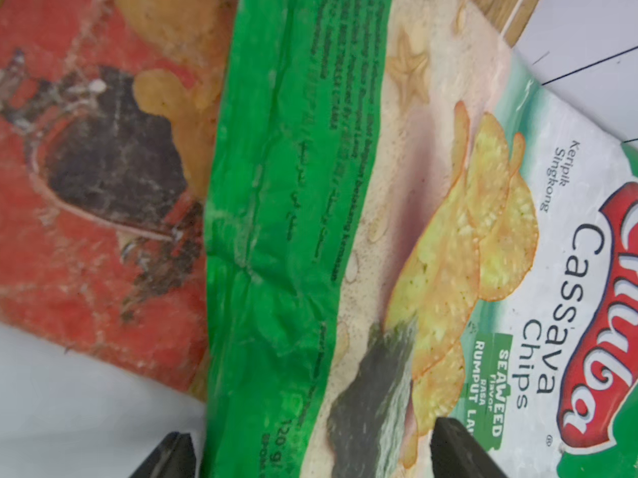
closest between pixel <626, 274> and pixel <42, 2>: pixel <42, 2>
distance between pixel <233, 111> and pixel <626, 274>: 22.0 centimeters
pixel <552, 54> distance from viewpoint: 15.2 centimeters
